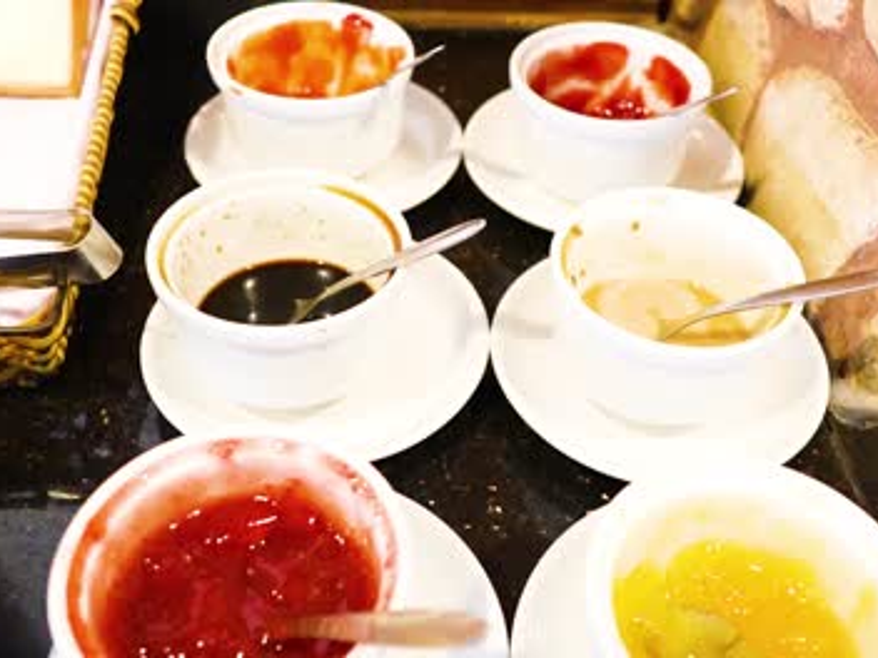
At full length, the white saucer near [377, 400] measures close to 14.2 cm.
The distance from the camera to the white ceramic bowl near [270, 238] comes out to 74.2 cm.
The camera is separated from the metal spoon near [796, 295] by 69.5 cm.
